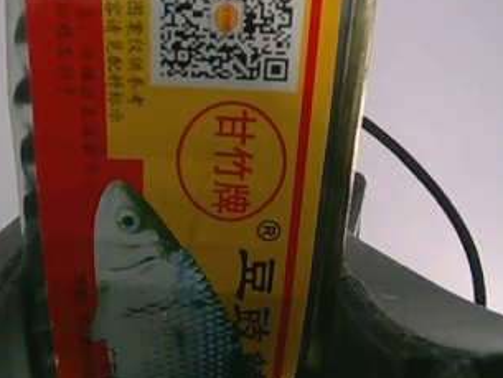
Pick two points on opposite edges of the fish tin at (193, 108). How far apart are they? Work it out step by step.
True span ≈ 4.4 cm
Edges: (12, 108), (360, 108)
Span in the image = 360 − 12 = 348 px
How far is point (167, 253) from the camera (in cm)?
8.6
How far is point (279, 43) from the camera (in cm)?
7.6
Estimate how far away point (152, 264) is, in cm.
8.6
